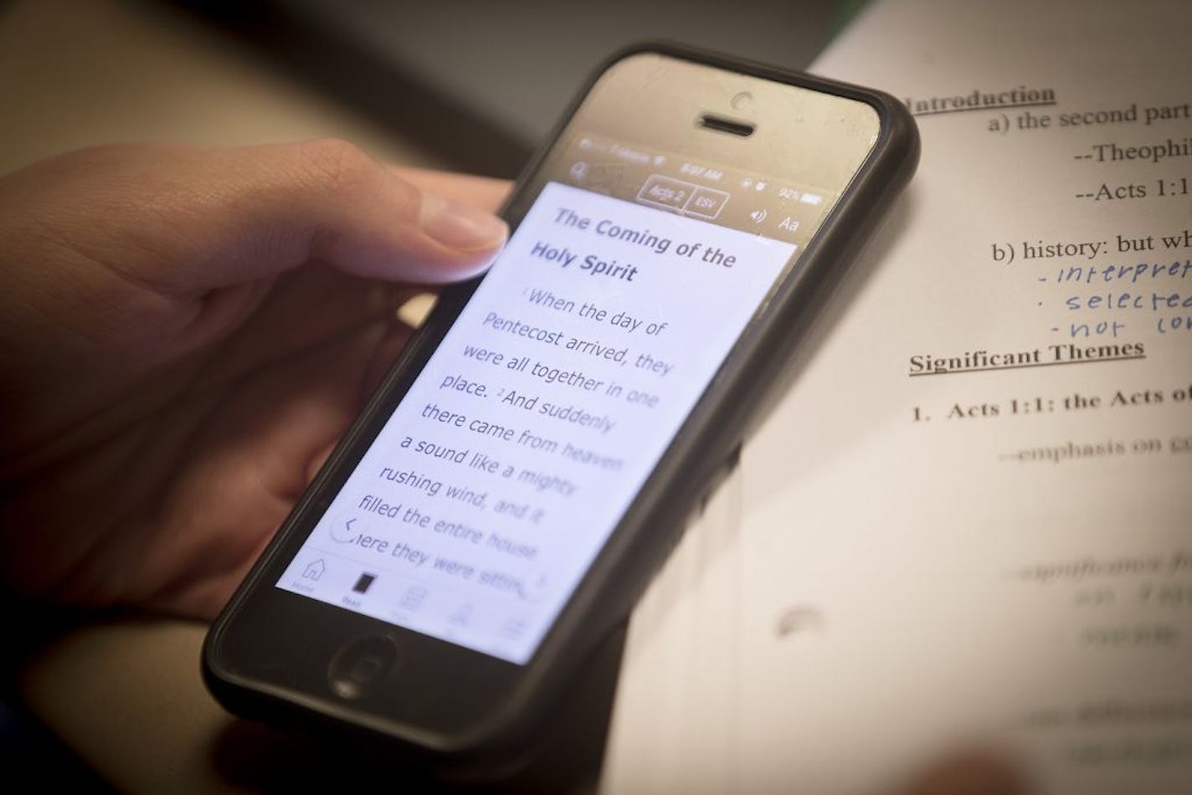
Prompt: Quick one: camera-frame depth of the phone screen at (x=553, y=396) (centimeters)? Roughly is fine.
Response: 25 cm

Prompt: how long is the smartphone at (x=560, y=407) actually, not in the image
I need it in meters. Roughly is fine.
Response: 0.12 m

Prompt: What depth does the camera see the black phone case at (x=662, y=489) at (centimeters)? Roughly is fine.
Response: 23 cm

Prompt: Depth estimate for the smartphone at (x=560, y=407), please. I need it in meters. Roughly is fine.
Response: 0.25 m

